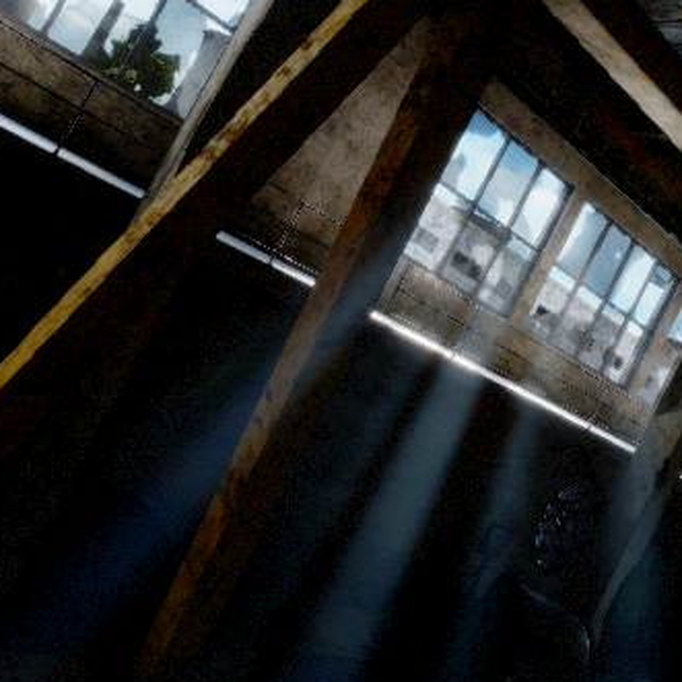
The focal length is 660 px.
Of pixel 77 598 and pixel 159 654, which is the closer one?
pixel 159 654

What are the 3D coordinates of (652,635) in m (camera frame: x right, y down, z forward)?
(7.49, 6.91, 17.97)

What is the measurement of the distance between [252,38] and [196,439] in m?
5.99

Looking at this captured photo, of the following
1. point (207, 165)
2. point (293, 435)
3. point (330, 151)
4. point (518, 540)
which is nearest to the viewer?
point (207, 165)

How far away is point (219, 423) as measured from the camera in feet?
30.8

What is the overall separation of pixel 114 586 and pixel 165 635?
1.09m

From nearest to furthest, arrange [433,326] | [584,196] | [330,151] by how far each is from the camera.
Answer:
[330,151] < [433,326] < [584,196]

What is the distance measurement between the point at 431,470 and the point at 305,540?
2.46 m

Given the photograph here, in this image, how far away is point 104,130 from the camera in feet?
23.5

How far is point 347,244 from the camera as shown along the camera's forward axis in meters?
4.39

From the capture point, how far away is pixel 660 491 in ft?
32.1

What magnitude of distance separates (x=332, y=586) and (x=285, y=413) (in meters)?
7.17

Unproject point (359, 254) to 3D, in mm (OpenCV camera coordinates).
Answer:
(117, -576, 4290)

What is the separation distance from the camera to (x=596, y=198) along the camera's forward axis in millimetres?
11766

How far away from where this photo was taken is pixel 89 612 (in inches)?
248

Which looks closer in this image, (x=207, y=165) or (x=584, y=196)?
(x=207, y=165)

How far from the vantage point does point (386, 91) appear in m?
8.81

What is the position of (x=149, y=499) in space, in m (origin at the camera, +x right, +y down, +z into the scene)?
(-2.57, 2.04, 9.26)

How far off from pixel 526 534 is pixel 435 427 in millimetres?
3813

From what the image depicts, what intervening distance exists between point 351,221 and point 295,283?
1.95 meters

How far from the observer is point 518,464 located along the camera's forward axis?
13099 mm

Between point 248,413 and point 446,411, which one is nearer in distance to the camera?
point 248,413

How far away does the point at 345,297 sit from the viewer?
4.43 m
